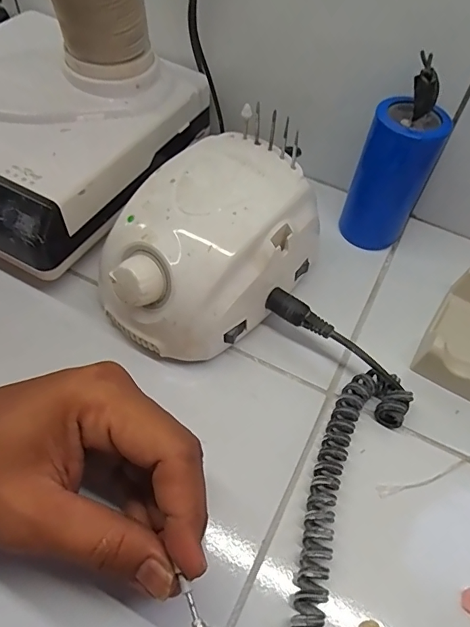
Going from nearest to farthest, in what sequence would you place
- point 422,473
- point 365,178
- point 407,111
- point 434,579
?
point 434,579
point 422,473
point 407,111
point 365,178

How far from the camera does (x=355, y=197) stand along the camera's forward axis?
346mm

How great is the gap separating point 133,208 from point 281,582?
22.5 centimetres

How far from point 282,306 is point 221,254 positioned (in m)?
0.06

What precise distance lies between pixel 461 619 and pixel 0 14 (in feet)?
1.81

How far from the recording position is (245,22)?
368mm

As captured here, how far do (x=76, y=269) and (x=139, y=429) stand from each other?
0.18m

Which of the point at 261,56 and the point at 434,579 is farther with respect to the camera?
the point at 261,56

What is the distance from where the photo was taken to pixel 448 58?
1.371 feet

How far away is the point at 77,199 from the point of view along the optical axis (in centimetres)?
29.3

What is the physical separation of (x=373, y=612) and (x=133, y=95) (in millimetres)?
358

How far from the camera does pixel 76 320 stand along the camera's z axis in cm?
31.6

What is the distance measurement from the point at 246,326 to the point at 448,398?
14.1 centimetres

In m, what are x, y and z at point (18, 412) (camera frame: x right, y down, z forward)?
(-0.093, 0.043, 0.192)

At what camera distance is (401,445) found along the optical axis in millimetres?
271

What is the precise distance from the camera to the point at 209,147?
11.70 inches

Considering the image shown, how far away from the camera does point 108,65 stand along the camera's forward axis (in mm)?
314

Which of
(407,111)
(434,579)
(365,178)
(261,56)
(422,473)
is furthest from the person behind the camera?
(261,56)

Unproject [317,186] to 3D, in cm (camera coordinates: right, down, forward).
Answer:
(7.2, -11.0, 39.2)

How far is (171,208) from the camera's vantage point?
26.7 cm

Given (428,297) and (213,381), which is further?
(428,297)

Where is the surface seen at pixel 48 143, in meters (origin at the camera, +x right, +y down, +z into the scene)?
(-0.129, -0.118, 0.315)

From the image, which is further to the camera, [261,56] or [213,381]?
[261,56]
